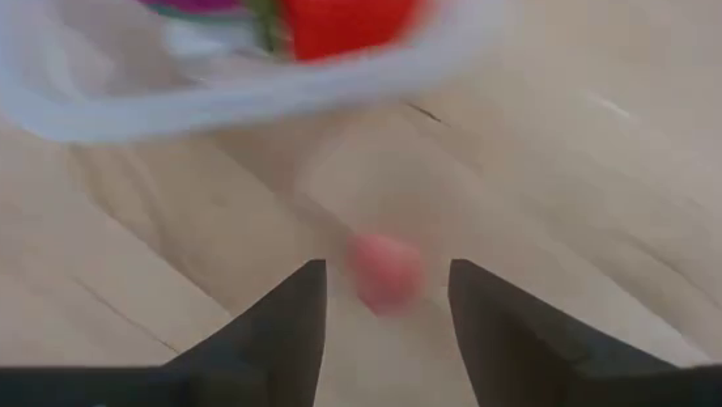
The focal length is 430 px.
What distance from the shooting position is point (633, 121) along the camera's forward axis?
135mm

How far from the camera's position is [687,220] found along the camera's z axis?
0.14 meters

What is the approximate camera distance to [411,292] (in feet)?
0.49

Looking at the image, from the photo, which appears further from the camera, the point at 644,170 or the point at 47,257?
the point at 47,257

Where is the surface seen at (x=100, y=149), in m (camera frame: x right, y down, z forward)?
(-0.098, -0.020, 0.156)

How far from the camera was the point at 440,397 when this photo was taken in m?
0.15

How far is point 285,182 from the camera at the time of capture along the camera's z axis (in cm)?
15.0

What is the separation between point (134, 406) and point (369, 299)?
0.12 m

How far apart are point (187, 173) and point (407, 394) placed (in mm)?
113

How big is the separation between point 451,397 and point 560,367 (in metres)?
0.10

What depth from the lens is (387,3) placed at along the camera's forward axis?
0.350ft

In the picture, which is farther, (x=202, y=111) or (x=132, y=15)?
(x=132, y=15)

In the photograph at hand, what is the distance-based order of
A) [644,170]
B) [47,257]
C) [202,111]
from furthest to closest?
[47,257]
[644,170]
[202,111]

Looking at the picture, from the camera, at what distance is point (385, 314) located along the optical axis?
15.1 centimetres

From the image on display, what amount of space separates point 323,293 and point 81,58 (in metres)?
0.13

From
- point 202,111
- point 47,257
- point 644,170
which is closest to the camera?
point 202,111

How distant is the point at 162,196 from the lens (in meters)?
0.16

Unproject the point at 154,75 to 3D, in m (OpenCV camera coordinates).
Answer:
(-0.075, -0.046, 0.151)

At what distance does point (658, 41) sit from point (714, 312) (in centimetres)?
8.9

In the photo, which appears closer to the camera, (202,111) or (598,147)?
(202,111)

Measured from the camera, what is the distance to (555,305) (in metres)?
0.14

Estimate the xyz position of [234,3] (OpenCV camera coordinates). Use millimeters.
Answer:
(-34, -53, 111)

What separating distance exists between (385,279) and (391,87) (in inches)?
2.60
